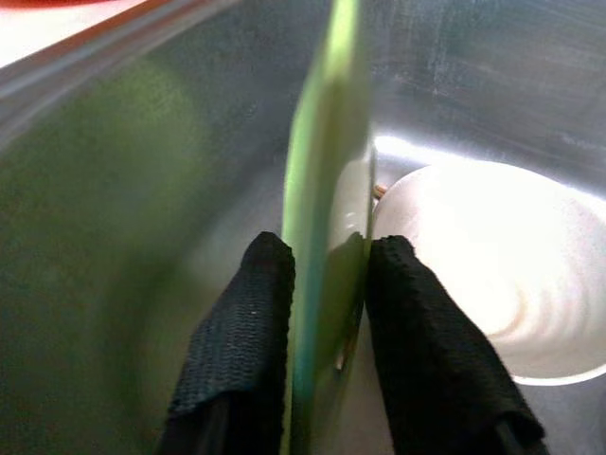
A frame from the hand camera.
**If you measured from the camera, would the surface at (229, 218) or the surface at (477, 130) be closer?**
surface at (229, 218)

**How much distance separates the camera from the surface at (536, 329)? Use mm.**
239

**Along the viewing direction, how far away is the surface at (432, 306)? Use mm.**
68

**Depth reading at the surface at (410, 264)? Use mm.**
82

**Check whether the distance from the camera to the surface at (510, 161) is below 170 mm.**
No

**Range to the surface at (98, 56)? Use mm.**
188

